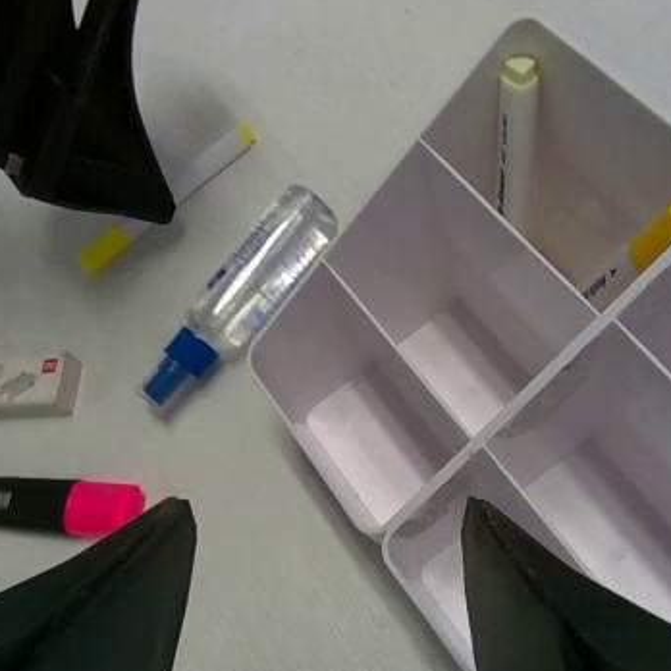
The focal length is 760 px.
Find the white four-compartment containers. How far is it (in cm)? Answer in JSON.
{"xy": [592, 322], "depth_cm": 22.5}
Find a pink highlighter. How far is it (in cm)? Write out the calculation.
Position in the image: (51, 506)
Opposite edges: (45, 532), (50, 479)
Size in pixels = √((50 − 45)² + (532 − 479)²) = 53 px
Actual size ≈ 2.6 cm
Depth = focal length × actual size ÷ size in pixels = 760 × 2.6 ÷ 53 = 37.3 cm
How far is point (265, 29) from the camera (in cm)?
45.9
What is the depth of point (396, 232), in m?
0.291
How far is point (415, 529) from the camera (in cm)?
26.9
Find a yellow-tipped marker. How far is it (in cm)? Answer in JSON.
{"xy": [517, 130], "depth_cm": 26.9}
